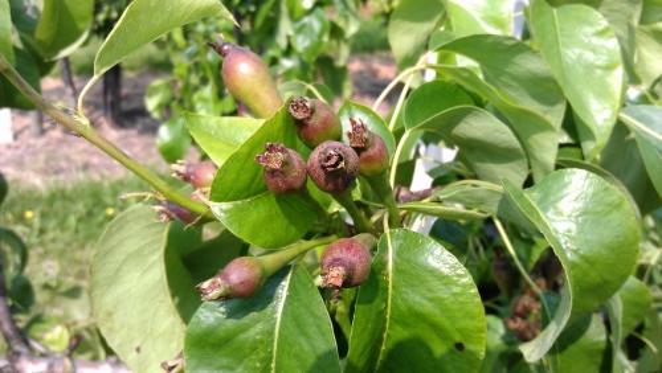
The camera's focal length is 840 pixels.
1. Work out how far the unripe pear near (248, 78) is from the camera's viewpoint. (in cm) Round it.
Around 28 centimetres
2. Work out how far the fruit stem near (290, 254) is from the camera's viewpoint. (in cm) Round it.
Around 26 centimetres
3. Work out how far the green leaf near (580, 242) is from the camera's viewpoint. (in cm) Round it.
Around 26 centimetres
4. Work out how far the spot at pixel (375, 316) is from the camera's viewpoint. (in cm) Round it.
Around 25 centimetres
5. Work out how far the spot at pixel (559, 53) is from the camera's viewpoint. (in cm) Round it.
Around 32 centimetres
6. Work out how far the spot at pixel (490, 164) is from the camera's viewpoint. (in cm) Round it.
Around 31 centimetres
